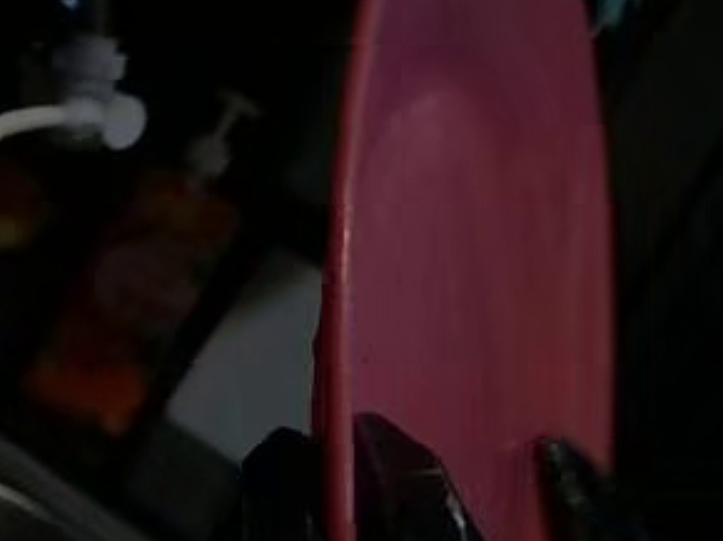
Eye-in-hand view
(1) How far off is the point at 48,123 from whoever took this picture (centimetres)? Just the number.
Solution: 41.8
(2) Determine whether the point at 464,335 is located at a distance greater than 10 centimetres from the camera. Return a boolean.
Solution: true
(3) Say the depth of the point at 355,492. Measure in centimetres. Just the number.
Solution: 8.6
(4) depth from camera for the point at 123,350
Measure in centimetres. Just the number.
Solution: 67.1
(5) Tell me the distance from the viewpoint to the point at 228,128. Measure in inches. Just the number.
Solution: 26.6
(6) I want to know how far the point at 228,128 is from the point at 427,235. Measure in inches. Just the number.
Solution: 20.6
